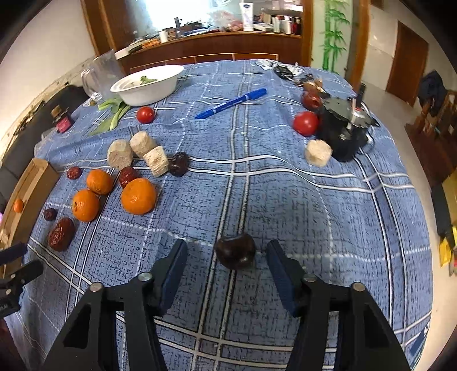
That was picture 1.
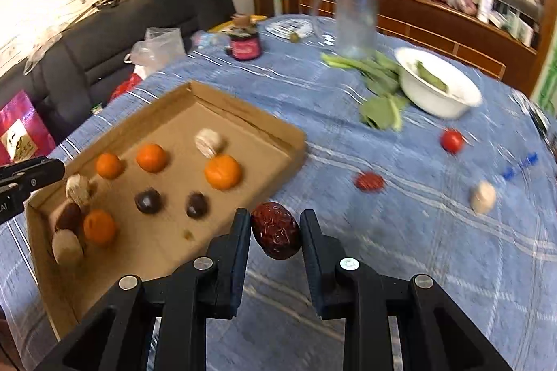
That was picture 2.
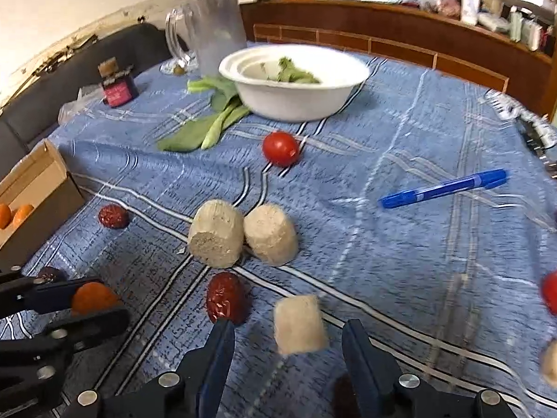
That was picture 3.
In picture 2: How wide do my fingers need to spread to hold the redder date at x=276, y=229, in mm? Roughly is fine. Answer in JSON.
{"estimate_mm": 21}
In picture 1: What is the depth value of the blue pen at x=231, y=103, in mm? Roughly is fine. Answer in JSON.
{"estimate_mm": 239}
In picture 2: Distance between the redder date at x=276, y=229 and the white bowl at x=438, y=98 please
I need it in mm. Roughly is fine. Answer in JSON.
{"estimate_mm": 294}
